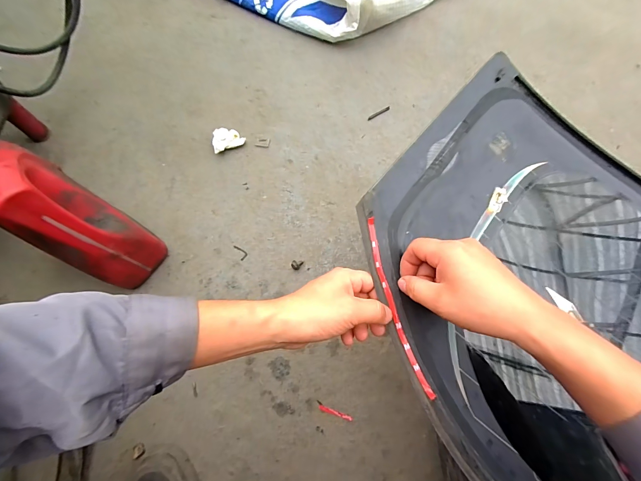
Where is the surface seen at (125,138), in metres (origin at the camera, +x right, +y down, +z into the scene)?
(-0.429, -0.224, 0.678)

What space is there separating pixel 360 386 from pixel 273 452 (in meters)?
0.175

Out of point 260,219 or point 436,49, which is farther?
point 436,49

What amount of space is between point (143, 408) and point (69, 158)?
0.543 m

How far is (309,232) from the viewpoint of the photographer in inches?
24.15

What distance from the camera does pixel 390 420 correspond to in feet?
1.645

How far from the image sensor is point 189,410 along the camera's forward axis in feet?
1.693

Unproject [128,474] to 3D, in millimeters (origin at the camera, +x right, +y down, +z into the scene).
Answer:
(-304, 373, 482)

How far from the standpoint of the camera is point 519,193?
357 millimetres

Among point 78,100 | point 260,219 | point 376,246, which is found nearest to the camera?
point 376,246

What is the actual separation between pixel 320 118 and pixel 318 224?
264 mm

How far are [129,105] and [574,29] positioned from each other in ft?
3.793

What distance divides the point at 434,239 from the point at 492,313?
0.080 m

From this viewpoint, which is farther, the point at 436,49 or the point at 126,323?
the point at 436,49

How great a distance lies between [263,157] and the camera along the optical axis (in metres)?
0.665

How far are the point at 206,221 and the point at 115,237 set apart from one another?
0.187 m

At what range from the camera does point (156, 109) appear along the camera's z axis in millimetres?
708

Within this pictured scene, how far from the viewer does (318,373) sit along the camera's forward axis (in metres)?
0.524

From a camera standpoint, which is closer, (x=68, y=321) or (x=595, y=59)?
(x=68, y=321)

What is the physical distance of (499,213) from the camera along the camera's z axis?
0.351m

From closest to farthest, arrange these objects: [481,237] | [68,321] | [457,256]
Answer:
[68,321]
[457,256]
[481,237]

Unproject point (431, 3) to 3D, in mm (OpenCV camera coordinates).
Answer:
(313, -660, 830)

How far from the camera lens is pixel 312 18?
76.5 cm
